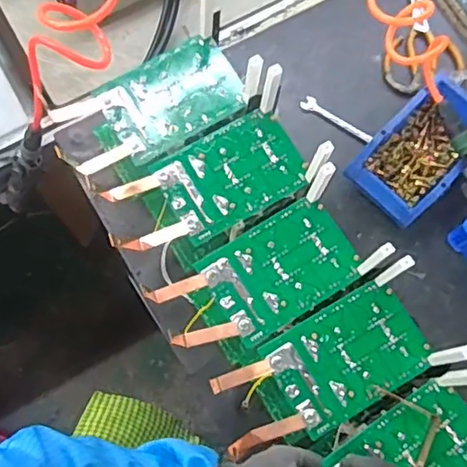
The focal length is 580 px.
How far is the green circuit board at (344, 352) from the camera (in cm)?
62.7
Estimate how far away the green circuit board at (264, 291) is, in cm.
65.1
